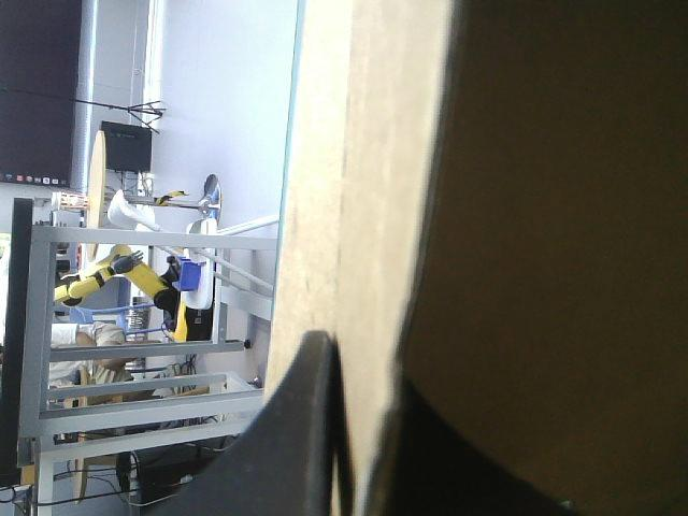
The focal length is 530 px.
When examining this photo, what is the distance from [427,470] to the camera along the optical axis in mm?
67

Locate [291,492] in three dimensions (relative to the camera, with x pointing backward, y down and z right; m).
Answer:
(-0.062, 0.030, -0.006)

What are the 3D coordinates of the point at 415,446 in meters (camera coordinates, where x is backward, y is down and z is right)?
(-0.073, 0.029, 0.010)

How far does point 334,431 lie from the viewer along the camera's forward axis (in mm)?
93

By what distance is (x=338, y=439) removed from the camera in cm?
9.2

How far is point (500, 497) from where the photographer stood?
0.060 metres

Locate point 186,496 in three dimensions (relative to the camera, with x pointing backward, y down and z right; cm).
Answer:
(-6.3, 3.1, -1.8)

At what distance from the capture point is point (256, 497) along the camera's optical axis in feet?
0.201

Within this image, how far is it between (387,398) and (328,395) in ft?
0.034

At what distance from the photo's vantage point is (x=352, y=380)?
0.097m

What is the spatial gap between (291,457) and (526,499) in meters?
0.029

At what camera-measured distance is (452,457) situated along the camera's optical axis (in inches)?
2.75

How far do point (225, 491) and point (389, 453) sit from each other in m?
0.022

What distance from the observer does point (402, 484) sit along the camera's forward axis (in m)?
0.063

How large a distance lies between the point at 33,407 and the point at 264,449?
4.479 feet

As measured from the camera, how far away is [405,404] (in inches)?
3.33
